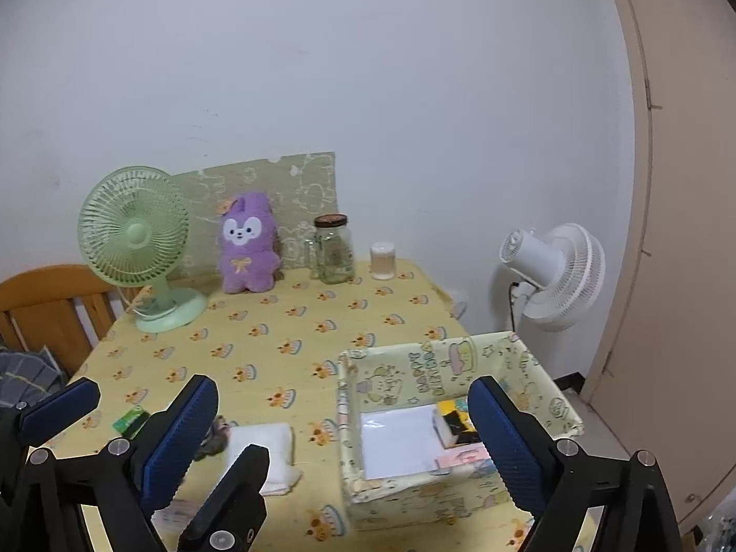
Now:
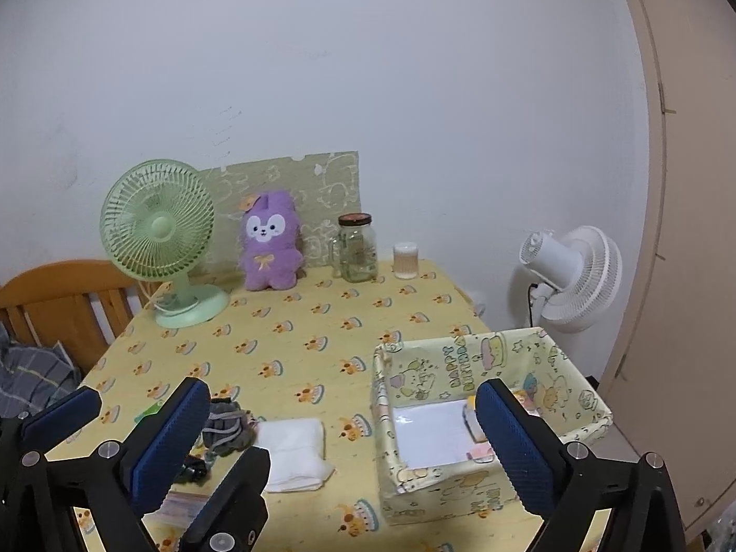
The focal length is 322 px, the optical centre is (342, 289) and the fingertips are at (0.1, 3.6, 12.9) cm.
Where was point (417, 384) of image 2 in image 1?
[385, 390]
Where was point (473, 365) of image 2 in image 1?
[441, 371]
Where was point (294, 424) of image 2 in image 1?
[264, 429]
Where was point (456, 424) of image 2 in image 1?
[425, 429]
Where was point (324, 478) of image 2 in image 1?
[291, 483]
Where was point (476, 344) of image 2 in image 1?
[444, 349]
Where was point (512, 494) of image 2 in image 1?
[478, 502]
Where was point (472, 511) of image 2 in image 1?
[438, 518]
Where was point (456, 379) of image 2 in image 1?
[424, 385]
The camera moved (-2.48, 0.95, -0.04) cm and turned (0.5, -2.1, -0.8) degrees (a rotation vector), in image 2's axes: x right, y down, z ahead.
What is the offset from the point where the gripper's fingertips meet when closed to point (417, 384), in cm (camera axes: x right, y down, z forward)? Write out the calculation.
Match in image 1: (385, 390)
Lens distortion: too large to triangulate
Depth ≈ 33.2 cm
Right of the camera ≈ 8.2 cm
Down from the camera ≈ 10.3 cm
Offset = (right, down, depth) − fingertips = (8.2, 10.3, 33.2) − (0.1, 3.6, 12.9) = (8.1, 6.7, 20.3) cm
Between the fingers? no
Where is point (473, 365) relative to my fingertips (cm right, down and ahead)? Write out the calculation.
Match in image 1: (441, 371)
Lens distortion: too large to triangulate
Depth ≈ 32.5 cm
Right of the camera ≈ 14.3 cm
Down from the camera ≈ 8.3 cm
Offset = (right, down, depth) − fingertips = (14.3, 8.3, 32.5) − (0.1, 3.6, 12.9) = (14.2, 4.7, 19.6) cm
Between the fingers? no
